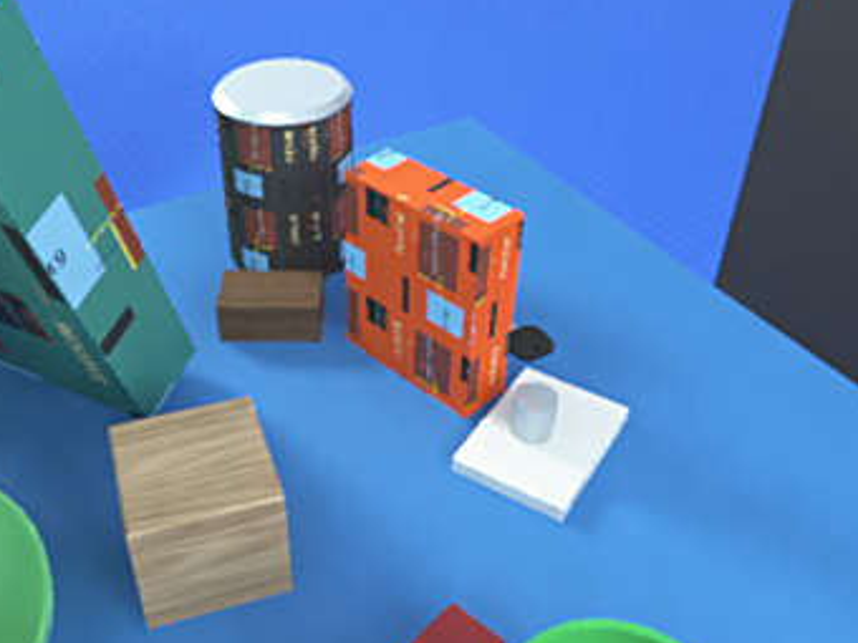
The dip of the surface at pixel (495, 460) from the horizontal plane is 1 deg.
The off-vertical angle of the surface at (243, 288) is 90 deg.
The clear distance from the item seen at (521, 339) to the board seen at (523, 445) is 1.3 cm.
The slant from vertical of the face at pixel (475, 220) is 89 deg.
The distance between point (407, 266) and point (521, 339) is 9.7 cm.
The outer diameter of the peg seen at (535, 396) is 2.0 cm.
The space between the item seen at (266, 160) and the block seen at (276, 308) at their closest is 1.2 cm.
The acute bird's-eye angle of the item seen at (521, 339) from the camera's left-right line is 57 deg.
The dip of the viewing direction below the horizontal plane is 39 deg.
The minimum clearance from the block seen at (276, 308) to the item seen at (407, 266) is 1.4 cm.
